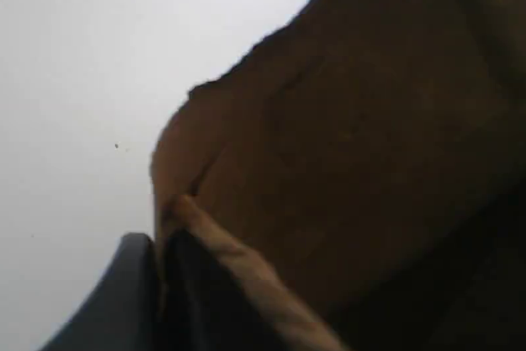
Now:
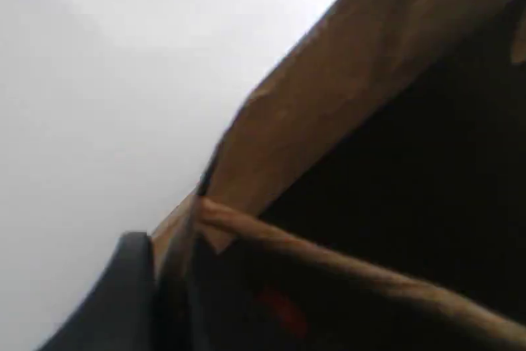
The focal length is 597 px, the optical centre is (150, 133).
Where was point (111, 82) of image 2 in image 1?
out of view
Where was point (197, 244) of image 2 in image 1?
on the gripper
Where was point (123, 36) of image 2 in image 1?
out of view
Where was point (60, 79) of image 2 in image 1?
out of view
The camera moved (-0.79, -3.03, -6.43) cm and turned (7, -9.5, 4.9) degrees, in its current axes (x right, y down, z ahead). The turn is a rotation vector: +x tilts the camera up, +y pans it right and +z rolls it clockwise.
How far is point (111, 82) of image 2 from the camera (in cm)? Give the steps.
Match in image 1: out of view, so can't triangulate
Estimated depth ≈ 39.0 cm
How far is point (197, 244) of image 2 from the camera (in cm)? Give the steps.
Match in image 1: it moves with the camera, so can't triangulate
Estimated depth ≈ 10.9 cm
